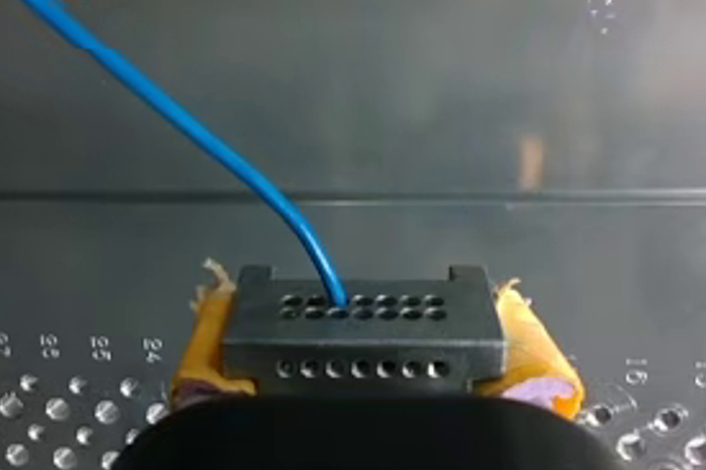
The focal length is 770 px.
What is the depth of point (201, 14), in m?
0.238
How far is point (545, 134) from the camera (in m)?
0.225
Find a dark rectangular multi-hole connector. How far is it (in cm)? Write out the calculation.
Pixel: (412, 340)
Edge pixels: (227, 331), (501, 331)
Size in pixels = 501 − 227 = 274 px
Real size ≈ 4.1 cm
Distance = focal length × real size ÷ size in pixels = 770 × 4.1 ÷ 274 = 11.5 cm
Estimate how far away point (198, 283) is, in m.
0.261
